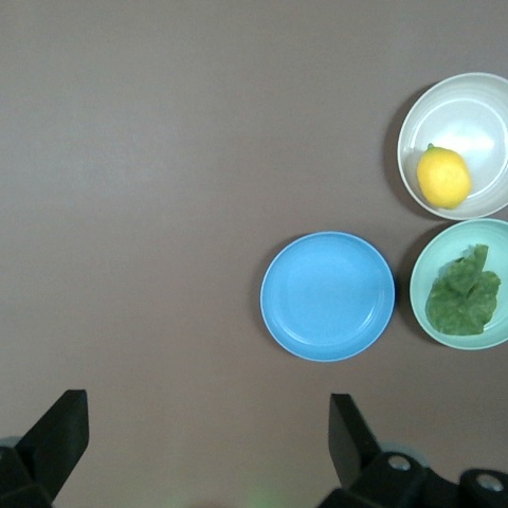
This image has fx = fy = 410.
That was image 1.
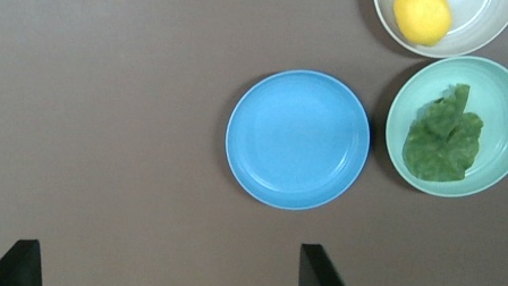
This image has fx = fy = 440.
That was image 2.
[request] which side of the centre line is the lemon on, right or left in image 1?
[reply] right
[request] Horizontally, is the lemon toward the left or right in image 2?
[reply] right
